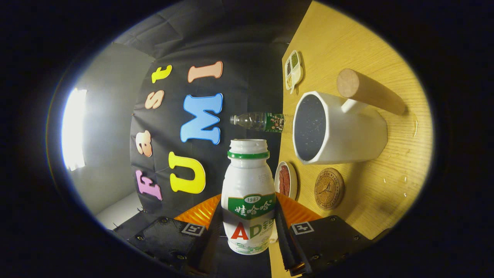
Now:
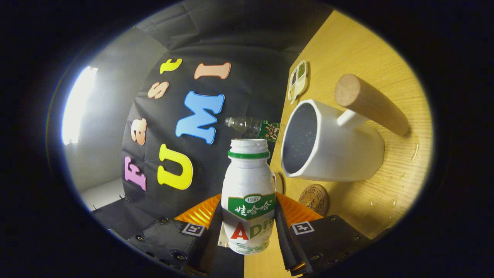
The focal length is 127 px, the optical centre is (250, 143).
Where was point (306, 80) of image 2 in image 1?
[301, 69]
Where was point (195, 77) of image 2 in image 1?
[189, 80]
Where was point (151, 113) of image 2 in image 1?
[153, 123]
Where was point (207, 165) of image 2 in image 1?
[217, 165]
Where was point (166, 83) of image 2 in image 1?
[161, 92]
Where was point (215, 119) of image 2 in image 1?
[218, 119]
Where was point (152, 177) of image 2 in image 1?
[166, 186]
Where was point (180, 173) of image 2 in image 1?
[192, 178]
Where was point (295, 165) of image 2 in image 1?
[308, 152]
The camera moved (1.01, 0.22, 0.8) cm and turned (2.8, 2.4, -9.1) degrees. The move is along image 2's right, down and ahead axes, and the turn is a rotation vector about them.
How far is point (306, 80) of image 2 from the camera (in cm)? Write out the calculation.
Same point in image 1: (301, 69)
Lens distortion: too large to triangulate
Depth by eye ≈ 32.2 cm
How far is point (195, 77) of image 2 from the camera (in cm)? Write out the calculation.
Same point in image 1: (189, 80)
Lens distortion: too large to triangulate
Depth by eye ≈ 77.4 cm
